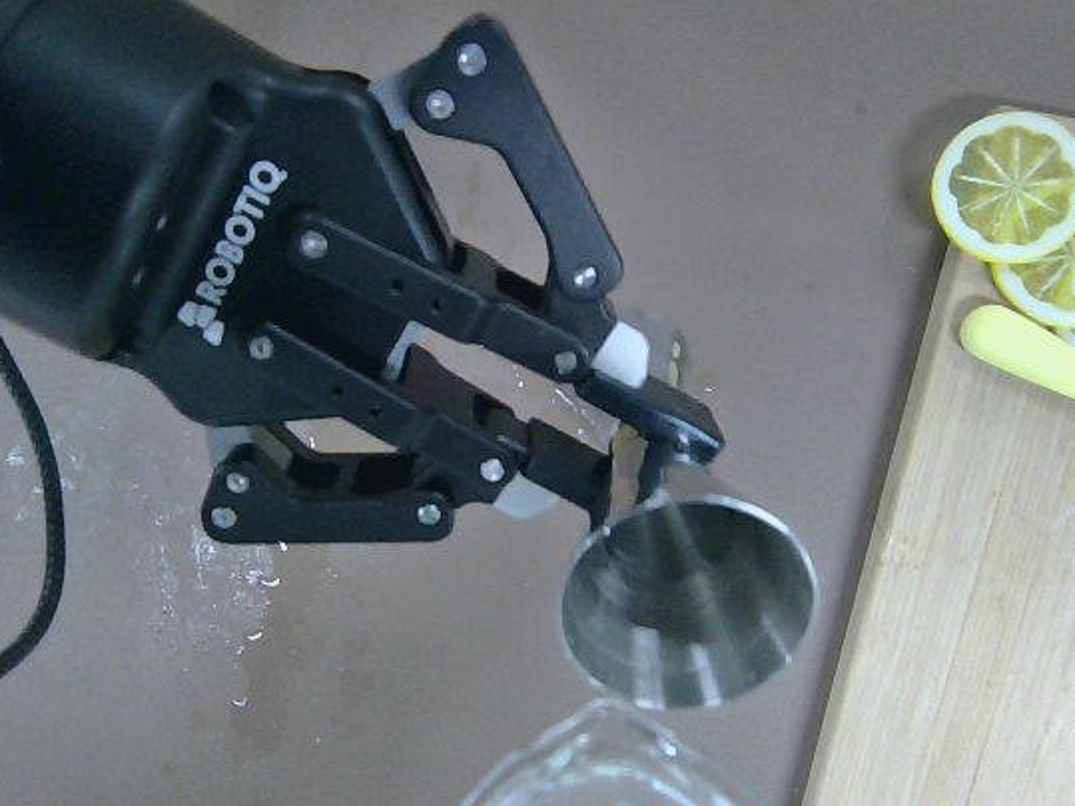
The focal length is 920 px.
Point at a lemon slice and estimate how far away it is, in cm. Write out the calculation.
Location: (1012, 190)
Endpoints: (955, 243), (1068, 131)
Size in pixels = √((1068 - 955)² + (243 - 131)²) = 159 px
Real size ≈ 5.9 cm
Depth = focal length · real size / size in pixels = 920 · 5.9 / 159 = 34.1 cm
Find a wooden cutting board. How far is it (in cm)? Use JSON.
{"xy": [984, 753], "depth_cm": 40.1}
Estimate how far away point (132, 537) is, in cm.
44.7
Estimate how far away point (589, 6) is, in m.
0.39
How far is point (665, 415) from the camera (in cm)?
20.8
